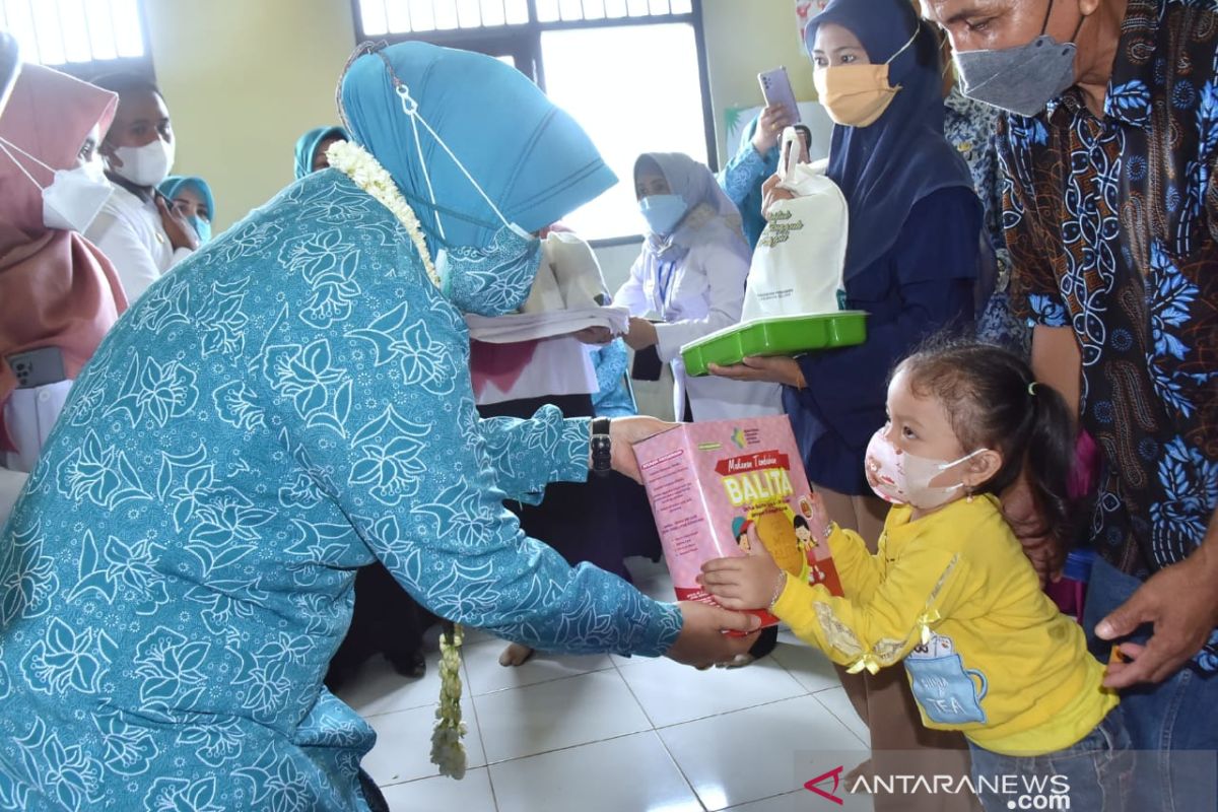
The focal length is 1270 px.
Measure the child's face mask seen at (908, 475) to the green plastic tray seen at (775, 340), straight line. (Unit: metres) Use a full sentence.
A string stretched from the child's face mask seen at (908, 475) to the green plastic tray seen at (775, 340) would measure 0.34 metres.
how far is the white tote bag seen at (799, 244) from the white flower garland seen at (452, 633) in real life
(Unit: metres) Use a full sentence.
The estimated distance from the white tote bag seen at (799, 244) to the white flower garland seen at (452, 633) is 0.76 metres.
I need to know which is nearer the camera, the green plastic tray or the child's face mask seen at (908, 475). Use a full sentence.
Between the green plastic tray and the child's face mask seen at (908, 475), the one closer to the camera is the child's face mask.
